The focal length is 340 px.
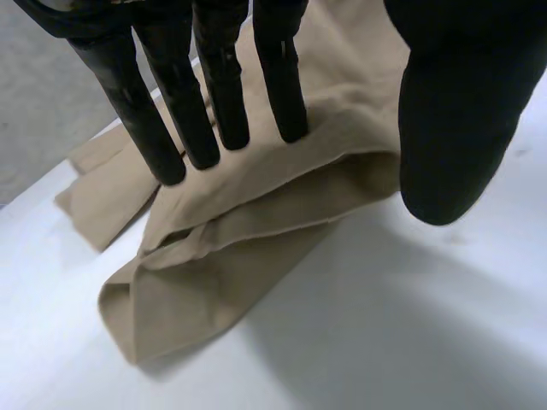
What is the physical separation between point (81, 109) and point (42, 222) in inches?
12.28

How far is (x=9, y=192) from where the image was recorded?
0.604 m

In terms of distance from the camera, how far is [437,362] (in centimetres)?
15.5

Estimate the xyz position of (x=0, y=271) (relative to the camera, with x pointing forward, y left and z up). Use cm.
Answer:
(35.5, 29.2, -6.8)

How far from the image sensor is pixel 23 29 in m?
0.549

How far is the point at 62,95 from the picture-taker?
60.5 cm

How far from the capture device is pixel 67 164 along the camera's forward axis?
59.9 cm

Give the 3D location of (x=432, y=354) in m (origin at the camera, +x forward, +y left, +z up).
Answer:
(0.157, -0.075, -0.070)

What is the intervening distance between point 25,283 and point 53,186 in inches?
10.40

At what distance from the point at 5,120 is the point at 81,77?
0.146 meters

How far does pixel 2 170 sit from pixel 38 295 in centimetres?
43.7

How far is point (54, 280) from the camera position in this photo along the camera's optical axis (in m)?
0.290

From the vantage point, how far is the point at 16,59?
555 millimetres

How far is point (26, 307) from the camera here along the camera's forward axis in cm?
27.7

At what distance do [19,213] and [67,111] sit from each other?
22.1 cm

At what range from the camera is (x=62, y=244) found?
0.332m

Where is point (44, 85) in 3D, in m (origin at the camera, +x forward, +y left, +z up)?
(0.586, 0.405, 0.216)
